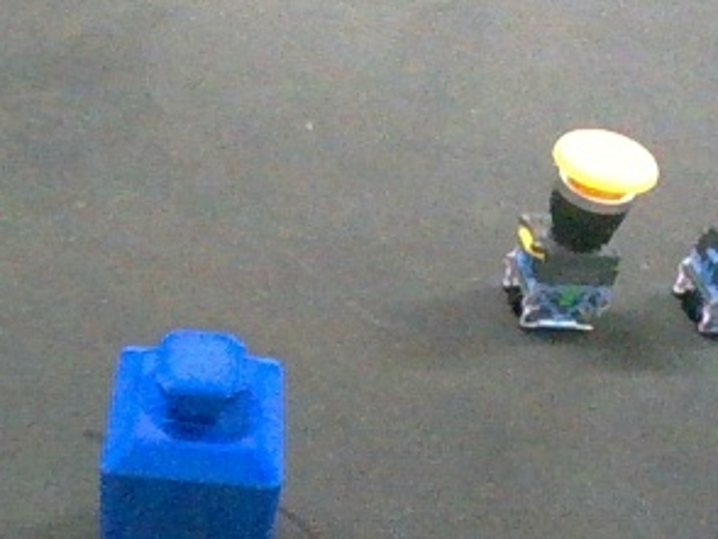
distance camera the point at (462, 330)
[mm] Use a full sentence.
From where the picture was taken, the point at (462, 330) is about 413 millimetres away.
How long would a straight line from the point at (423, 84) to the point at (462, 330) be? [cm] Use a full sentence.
The point at (423, 84) and the point at (462, 330) sit about 23.3 centimetres from each other.
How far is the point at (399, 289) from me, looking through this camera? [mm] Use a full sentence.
From where the picture was taken, the point at (399, 289) is about 430 millimetres away.
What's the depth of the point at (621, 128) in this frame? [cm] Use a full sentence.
The point at (621, 128) has a depth from the camera of 59.8 centimetres.
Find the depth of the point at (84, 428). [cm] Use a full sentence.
Looking through the camera, the point at (84, 428) is about 33.4 centimetres away.
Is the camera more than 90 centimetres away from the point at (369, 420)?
nope
